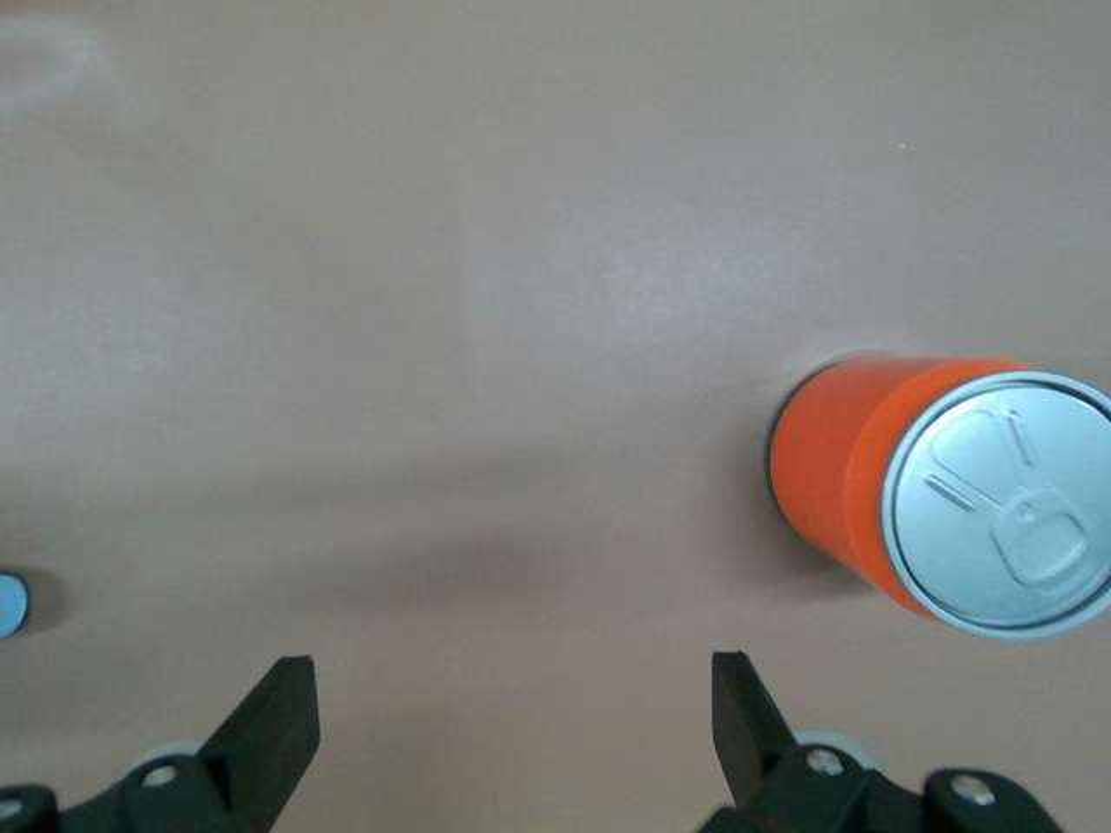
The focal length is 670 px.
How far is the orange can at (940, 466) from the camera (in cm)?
43.1
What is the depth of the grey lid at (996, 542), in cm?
41.8
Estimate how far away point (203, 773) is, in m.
0.11
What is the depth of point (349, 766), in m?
0.64
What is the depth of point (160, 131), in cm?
58.8
